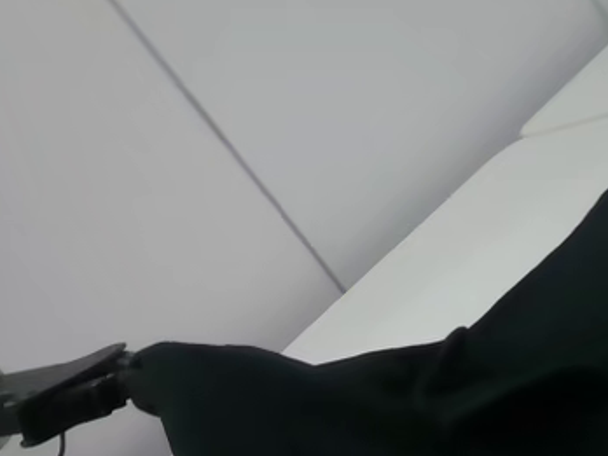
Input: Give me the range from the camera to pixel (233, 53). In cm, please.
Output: ~100.1 centimetres
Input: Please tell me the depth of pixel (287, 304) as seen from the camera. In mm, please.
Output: ~1015 millimetres
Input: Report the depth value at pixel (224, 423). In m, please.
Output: ~0.503 metres
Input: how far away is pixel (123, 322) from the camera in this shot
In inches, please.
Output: ~37.9 inches
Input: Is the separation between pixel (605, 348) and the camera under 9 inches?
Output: no
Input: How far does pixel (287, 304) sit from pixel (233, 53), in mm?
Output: ~243 millimetres
